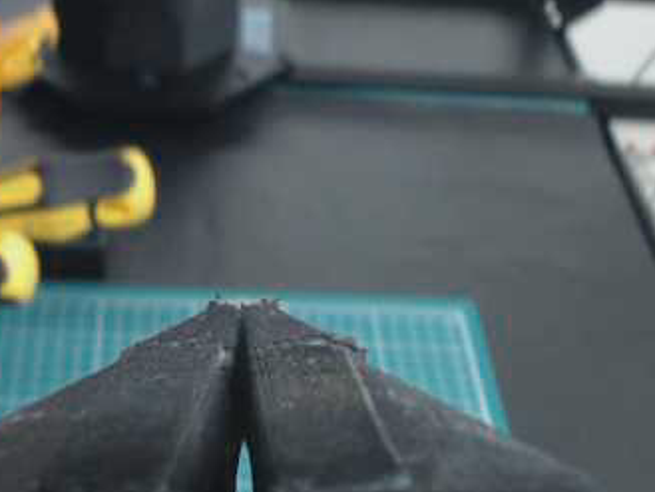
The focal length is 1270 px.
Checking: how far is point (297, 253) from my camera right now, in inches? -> ~28.0 inches
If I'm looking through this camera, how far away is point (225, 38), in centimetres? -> ~82.3 centimetres
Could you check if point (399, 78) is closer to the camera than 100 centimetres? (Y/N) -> Y
